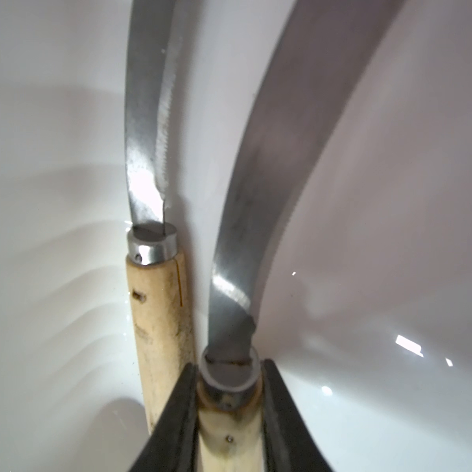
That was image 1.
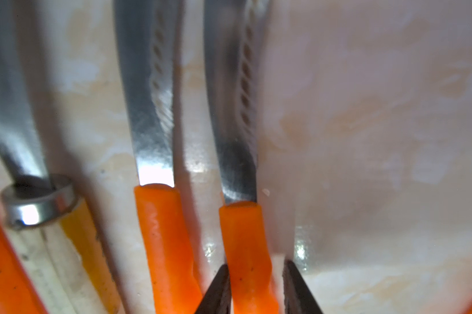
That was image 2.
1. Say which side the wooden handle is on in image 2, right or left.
left
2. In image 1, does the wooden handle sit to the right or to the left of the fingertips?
left
